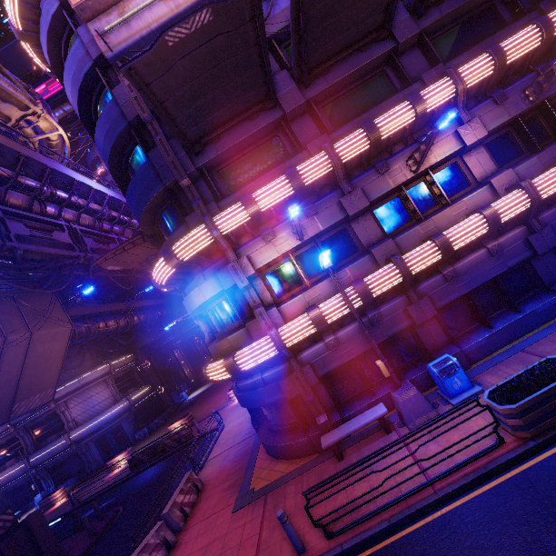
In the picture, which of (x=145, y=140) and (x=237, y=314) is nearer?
(x=237, y=314)

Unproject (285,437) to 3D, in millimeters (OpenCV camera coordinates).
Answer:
(314, 6353, 11694)

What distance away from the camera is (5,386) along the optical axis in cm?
1550

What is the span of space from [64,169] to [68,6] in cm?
833

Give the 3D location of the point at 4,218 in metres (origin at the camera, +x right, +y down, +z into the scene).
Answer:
(-13.12, -2.88, 14.15)

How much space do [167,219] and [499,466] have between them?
13.4 metres

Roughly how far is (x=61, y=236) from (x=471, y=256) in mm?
20944

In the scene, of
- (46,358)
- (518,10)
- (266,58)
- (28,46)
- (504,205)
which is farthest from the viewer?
(46,358)

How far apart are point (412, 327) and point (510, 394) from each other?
13.9 ft

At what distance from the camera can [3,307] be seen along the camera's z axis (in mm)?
15506

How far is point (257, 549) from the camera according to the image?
26.7ft

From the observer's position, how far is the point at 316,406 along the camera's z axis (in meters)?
10.8

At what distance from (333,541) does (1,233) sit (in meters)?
18.3

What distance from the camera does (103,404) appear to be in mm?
31555

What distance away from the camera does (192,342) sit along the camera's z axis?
5538 cm

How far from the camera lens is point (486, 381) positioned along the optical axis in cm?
928

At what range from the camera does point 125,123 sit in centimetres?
1173

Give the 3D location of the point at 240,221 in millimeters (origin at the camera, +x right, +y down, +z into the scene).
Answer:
(-1364, -2074, 10551)

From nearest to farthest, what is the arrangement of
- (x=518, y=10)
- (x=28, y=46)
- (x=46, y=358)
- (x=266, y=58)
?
(x=266, y=58)
(x=518, y=10)
(x=28, y=46)
(x=46, y=358)

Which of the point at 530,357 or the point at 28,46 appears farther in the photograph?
the point at 28,46

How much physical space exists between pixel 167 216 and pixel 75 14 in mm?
9340

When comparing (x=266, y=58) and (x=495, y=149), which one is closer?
(x=266, y=58)

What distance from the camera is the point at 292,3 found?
813 cm
